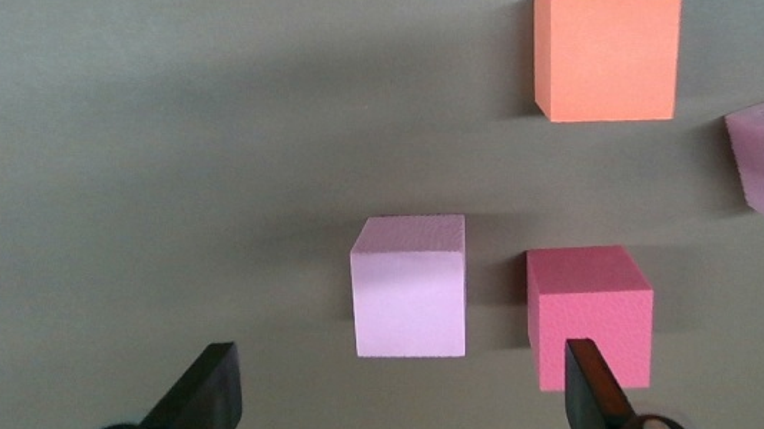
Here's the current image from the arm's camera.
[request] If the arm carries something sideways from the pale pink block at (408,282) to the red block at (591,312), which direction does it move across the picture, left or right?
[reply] right
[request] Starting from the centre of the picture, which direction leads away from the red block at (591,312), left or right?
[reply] left
